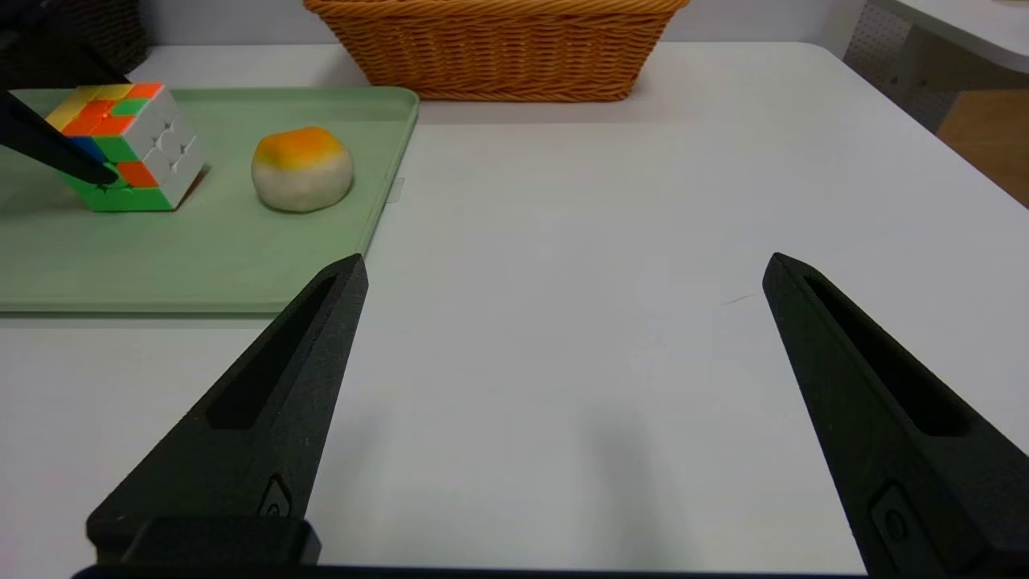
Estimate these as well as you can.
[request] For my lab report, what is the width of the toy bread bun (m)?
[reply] 0.061 m.
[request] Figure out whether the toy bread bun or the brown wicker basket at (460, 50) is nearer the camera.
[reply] The toy bread bun.
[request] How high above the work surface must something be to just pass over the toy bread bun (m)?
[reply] 0.040 m.
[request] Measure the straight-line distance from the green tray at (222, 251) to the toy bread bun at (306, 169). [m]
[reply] 0.068 m.
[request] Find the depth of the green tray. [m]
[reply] 0.300 m.
